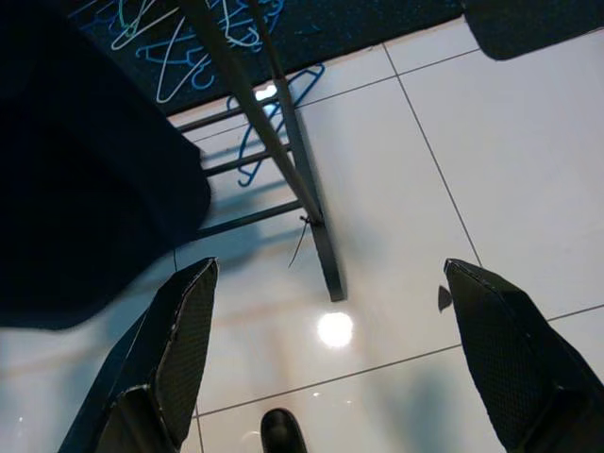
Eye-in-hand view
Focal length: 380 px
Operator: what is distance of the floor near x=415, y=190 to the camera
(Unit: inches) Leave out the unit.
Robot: 27.4
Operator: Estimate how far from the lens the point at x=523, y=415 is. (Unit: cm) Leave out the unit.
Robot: 7.3
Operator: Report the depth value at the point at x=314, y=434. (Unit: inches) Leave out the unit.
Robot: 23.4
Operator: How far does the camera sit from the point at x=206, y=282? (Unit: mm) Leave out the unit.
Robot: 99
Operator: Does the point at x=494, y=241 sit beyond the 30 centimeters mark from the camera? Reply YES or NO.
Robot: YES
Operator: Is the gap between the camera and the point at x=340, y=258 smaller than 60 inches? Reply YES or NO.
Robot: YES
